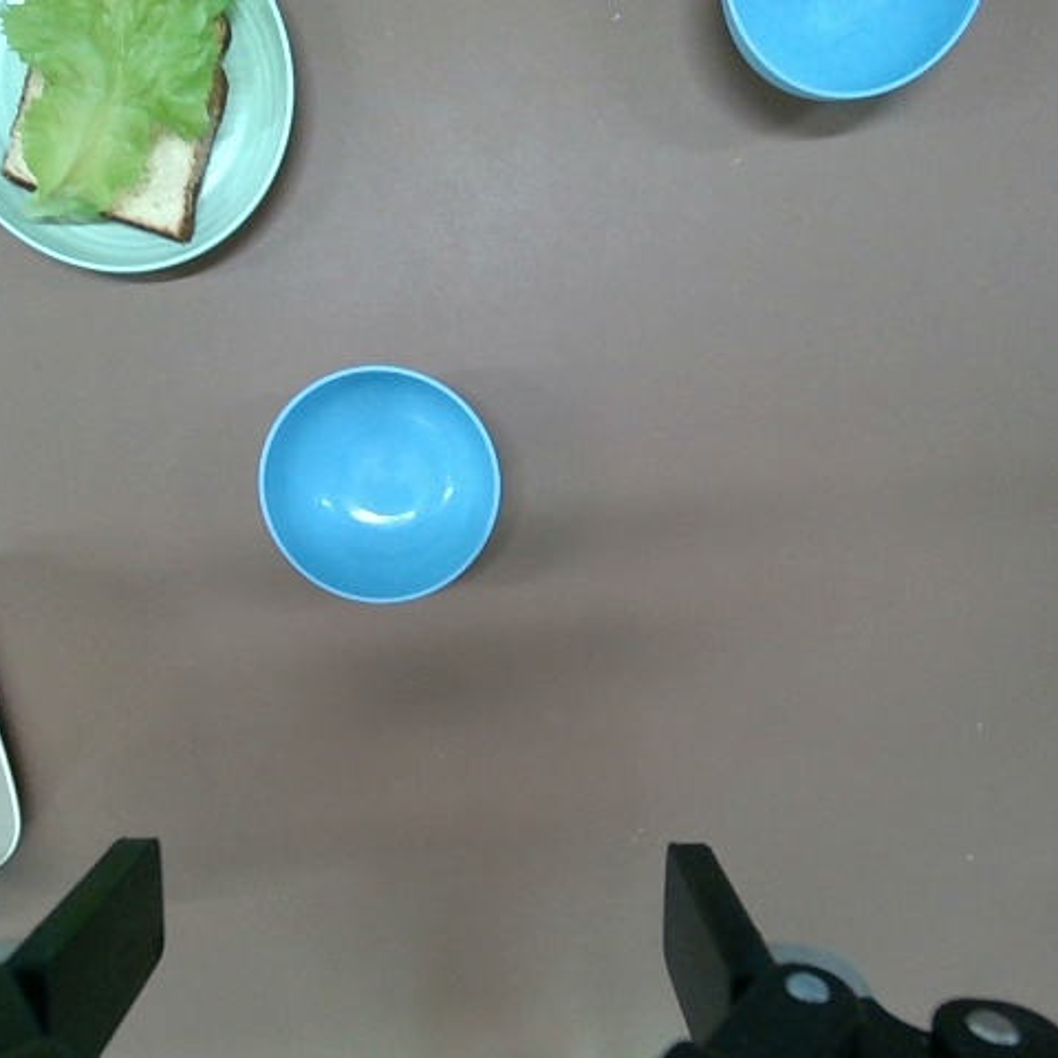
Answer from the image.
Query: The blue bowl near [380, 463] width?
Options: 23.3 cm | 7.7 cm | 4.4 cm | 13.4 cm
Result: 13.4 cm
